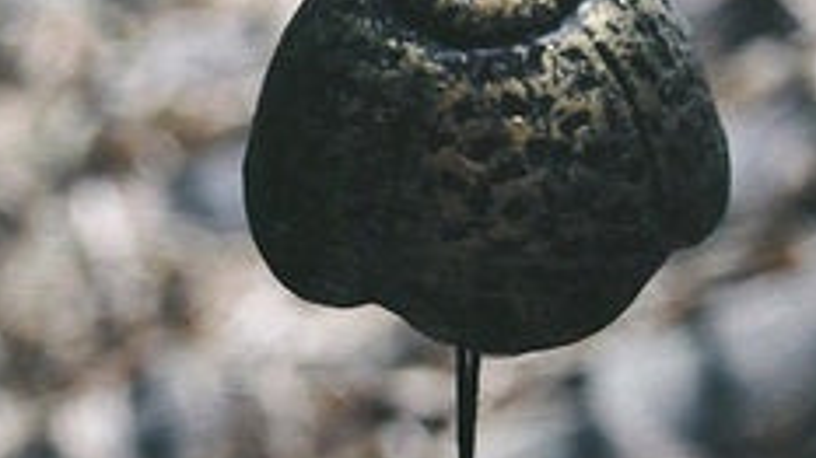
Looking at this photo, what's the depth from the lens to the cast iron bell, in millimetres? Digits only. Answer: 478
